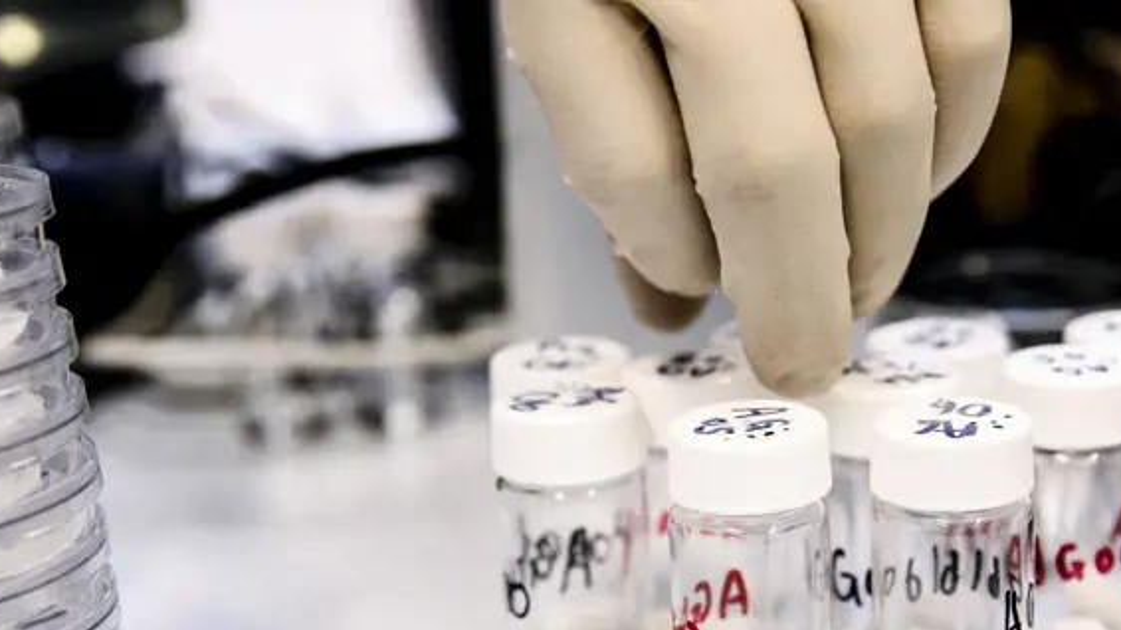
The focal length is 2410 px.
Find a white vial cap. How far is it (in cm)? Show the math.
Location: (749, 458)
Opposite edges: (670, 462), (828, 452)
Span in the image = sqrt((828 - 670)^2 + (462 - 452)^2) = 158 px
True span ≈ 2.4 cm
Depth = focal length * true span / span in the image = 2410 * 2.4 / 158 = 36.6 cm
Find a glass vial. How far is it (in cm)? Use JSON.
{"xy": [749, 587], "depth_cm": 40.3}
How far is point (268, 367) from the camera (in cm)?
53.6
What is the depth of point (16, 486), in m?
0.36
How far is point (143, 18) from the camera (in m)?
0.55
